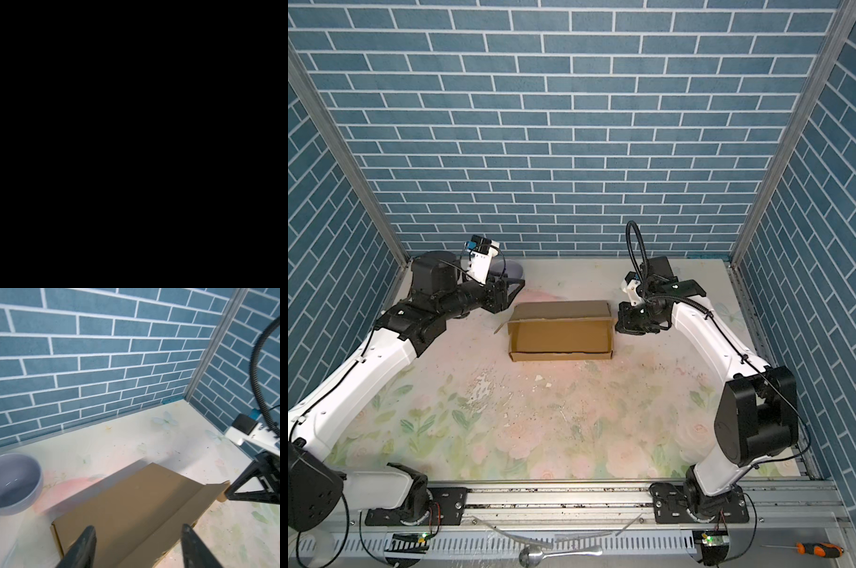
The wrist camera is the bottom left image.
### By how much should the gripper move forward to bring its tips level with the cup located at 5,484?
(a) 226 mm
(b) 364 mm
(a)

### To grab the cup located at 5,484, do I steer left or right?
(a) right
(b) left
(b)

